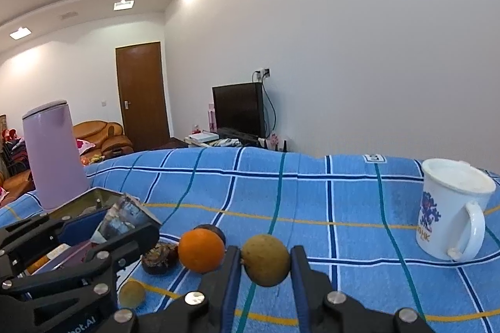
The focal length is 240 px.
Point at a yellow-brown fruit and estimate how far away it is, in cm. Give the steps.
Position in the image: (265, 254)
Opposite edges: (259, 234), (274, 286)
Span in pixels = √((274 - 259)² + (286 - 234)²) = 54 px
Physical span ≈ 2.7 cm
Distance from the camera = focal length × physical span / span in pixels = 240 × 2.7 / 54 = 12.0 cm
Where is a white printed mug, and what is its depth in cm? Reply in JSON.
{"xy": [457, 191], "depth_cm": 17.7}
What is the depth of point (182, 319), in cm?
6.6
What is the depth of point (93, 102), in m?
3.231
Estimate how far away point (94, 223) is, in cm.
14.2
